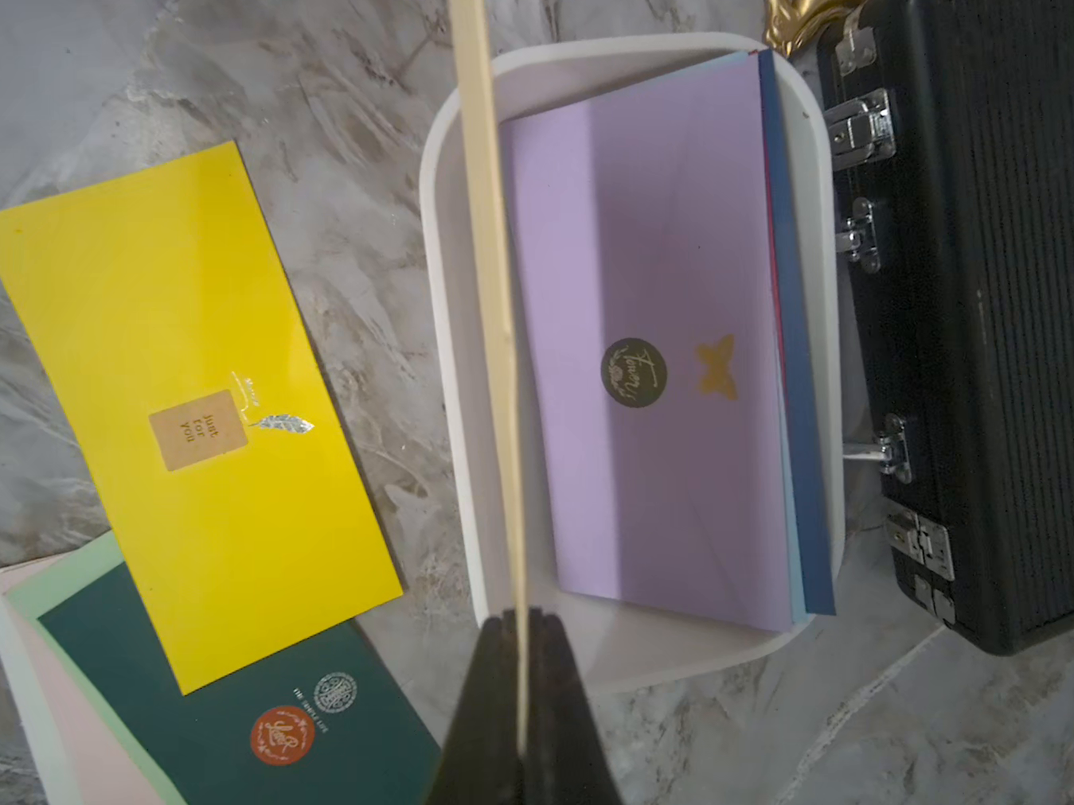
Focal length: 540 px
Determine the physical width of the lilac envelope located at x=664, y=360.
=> Around 10.5 centimeters
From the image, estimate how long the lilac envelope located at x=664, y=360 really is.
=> Around 21.2 centimeters
